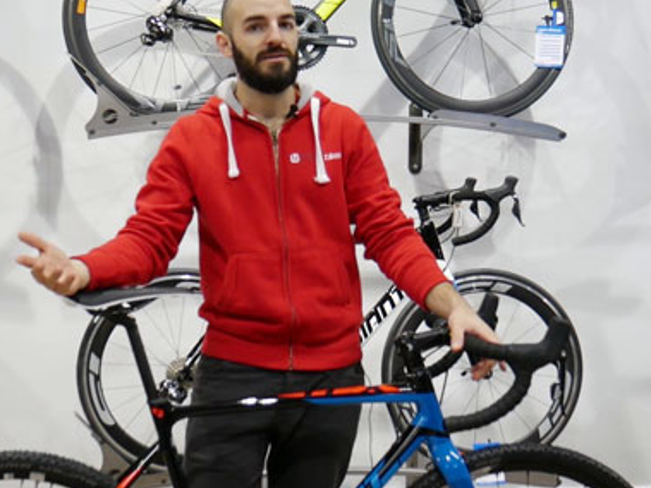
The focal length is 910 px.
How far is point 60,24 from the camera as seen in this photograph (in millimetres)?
3268

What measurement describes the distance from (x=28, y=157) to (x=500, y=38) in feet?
5.88

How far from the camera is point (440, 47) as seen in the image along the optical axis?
11.0 ft

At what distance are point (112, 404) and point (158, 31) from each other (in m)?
1.40

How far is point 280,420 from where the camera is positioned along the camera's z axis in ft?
6.46

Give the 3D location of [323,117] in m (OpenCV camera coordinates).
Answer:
(0.00, -0.28, 2.03)

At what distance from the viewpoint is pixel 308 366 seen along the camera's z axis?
1.97m

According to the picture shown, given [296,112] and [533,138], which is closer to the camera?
[296,112]

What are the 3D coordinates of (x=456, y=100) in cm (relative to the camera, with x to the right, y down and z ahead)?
(44, -49, 308)

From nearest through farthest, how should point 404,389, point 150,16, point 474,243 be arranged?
point 404,389 → point 150,16 → point 474,243

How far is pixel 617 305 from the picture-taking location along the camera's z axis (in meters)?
3.53

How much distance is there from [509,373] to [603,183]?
809 millimetres

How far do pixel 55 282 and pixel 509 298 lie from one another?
83.7 inches

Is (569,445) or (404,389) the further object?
(569,445)

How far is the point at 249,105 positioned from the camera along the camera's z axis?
2.01m

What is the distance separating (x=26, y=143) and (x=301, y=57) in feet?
3.60

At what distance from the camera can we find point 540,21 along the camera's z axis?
10.9 ft

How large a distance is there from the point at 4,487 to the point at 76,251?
1.08 meters

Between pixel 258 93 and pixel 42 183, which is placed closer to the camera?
pixel 258 93

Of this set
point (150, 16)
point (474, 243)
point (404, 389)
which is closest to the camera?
point (404, 389)

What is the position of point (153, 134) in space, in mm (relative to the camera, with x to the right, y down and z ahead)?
(-631, -400, 3305)

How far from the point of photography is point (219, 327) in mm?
2006

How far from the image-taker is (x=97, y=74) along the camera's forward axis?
2.96 m
